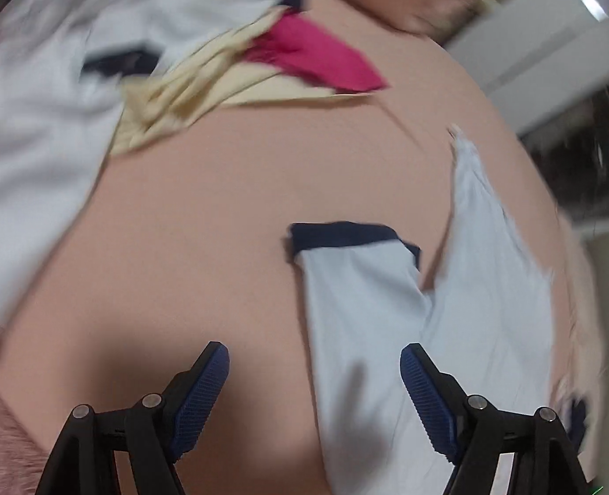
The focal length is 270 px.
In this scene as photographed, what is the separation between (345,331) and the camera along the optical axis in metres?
0.15

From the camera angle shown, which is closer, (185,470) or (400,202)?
(185,470)

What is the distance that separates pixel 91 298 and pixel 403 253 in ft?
0.65

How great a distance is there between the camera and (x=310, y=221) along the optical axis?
0.17m

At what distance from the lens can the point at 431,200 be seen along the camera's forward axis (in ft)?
0.80

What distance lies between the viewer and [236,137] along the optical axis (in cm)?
16.7

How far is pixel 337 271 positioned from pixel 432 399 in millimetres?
99

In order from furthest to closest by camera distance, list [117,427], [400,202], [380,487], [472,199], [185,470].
[472,199]
[400,202]
[380,487]
[185,470]
[117,427]

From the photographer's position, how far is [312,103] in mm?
217

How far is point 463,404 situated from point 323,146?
0.618 ft

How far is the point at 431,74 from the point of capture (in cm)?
46.8

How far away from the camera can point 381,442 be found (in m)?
0.13

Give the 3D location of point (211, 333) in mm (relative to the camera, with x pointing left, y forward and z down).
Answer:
(45, 120, 40)

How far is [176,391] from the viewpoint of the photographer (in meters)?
0.07

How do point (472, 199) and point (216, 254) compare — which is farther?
point (472, 199)

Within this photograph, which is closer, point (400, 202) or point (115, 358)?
point (115, 358)

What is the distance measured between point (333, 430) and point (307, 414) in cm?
1.9

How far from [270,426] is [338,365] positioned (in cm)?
5.0

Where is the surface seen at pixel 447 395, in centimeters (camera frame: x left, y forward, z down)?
(-4.5, 6.7, 4.5)

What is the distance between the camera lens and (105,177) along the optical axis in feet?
0.40

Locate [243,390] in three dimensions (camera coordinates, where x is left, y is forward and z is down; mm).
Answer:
(30, 115, 68)

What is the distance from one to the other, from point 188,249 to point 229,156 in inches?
2.62

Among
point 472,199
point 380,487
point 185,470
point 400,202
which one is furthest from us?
point 472,199
